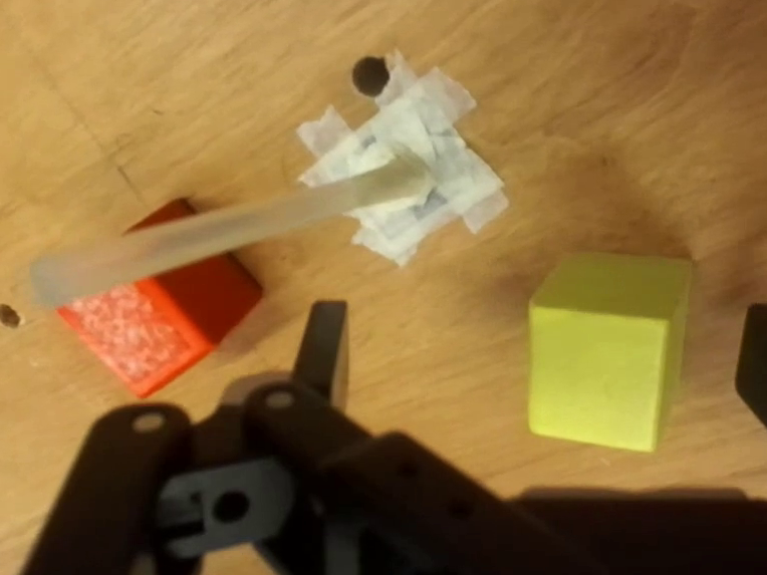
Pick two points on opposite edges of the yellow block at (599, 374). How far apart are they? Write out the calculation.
Physical size ≈ 4.4 cm
Edges: (591, 444), (615, 253)
Size in pixels = √((615 - 591)² + (444 - 253)²) = 193 px
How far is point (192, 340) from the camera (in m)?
0.19
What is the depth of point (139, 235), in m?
0.11
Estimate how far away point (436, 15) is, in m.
0.16
